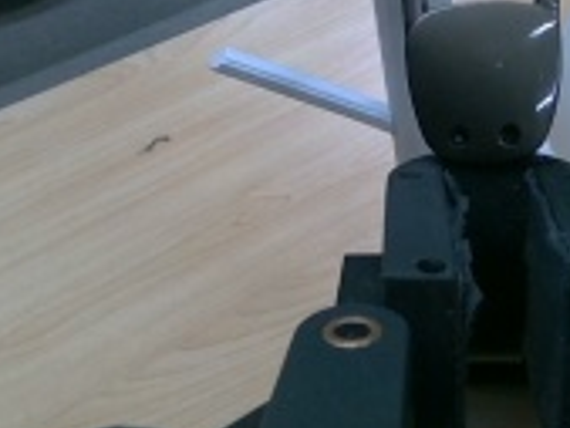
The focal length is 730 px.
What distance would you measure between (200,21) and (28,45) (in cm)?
37.4

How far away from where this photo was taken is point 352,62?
0.46 meters

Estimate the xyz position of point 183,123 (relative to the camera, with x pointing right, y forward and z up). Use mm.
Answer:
(-58, 443, 54)

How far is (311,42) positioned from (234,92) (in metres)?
0.07

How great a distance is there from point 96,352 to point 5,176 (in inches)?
5.73

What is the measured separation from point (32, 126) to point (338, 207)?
0.677ft

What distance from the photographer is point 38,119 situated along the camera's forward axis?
1.546ft

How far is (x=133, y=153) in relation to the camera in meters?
0.43

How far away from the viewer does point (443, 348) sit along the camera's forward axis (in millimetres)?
79

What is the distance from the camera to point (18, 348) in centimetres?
35.0

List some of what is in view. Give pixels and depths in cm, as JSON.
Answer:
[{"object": "dark key fob", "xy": [480, 82], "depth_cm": 10.5}]

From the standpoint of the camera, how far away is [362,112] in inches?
7.90

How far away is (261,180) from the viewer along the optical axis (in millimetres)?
397

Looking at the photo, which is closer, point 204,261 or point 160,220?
point 204,261

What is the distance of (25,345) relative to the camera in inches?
13.79

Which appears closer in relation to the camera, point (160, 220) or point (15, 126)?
point (160, 220)

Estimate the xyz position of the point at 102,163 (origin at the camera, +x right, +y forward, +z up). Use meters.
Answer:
(-0.100, 0.431, 0.029)

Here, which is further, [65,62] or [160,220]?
[65,62]
